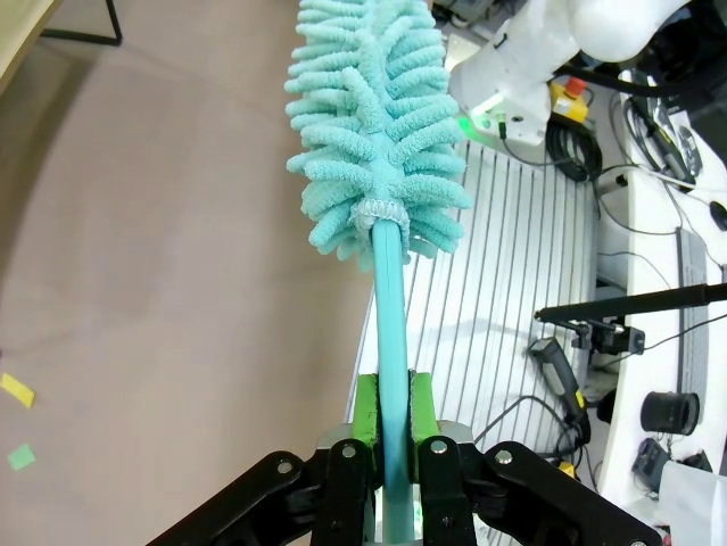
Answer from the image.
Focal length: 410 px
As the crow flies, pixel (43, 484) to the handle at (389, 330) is 44.6 cm.
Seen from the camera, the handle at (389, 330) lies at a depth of 14.1 cm.
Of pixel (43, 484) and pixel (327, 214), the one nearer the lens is pixel (327, 214).
